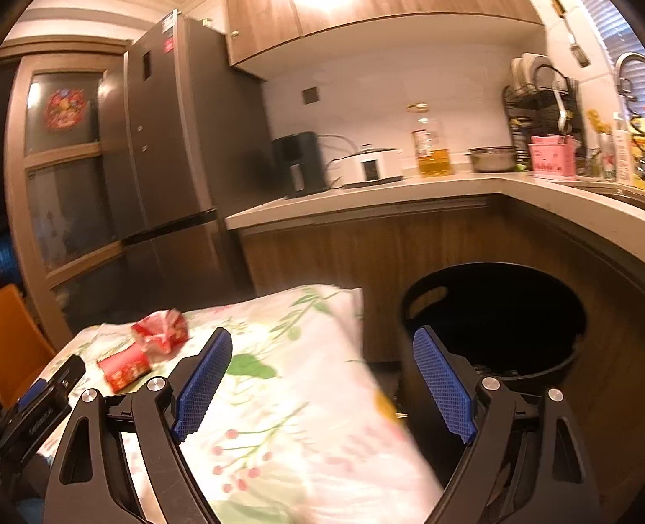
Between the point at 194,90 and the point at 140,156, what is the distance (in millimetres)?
354

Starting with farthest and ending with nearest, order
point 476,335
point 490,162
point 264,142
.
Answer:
1. point 264,142
2. point 490,162
3. point 476,335

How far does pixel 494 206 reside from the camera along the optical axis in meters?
0.673

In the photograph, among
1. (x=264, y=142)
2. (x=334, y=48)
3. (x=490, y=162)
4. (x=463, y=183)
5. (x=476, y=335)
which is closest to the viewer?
(x=476, y=335)

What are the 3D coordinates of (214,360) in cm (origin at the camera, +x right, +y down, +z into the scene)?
(-4.3, 4.0, 9.3)

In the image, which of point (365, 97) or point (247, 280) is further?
point (365, 97)

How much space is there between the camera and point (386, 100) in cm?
111.0

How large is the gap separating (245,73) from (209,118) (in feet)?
1.550

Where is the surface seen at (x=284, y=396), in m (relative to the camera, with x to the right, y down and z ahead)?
(-0.043, 0.153, 0.263)

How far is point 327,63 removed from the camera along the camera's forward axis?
110.6 cm

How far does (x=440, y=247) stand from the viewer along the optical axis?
77.5cm

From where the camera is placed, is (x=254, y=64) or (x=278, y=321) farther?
(x=254, y=64)

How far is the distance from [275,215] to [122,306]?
1053 millimetres

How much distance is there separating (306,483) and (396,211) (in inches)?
29.66

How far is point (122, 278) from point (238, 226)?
84.3 centimetres

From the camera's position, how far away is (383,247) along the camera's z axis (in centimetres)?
83.2

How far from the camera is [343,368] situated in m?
0.306

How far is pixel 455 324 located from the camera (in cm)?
34.1

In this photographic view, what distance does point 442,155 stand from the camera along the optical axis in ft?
3.114

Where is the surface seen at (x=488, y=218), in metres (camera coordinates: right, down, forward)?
(0.526, -0.139, 0.694)

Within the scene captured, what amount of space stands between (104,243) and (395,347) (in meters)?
1.558

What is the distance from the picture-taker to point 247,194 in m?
1.085

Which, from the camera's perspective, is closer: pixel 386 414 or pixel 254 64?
pixel 386 414
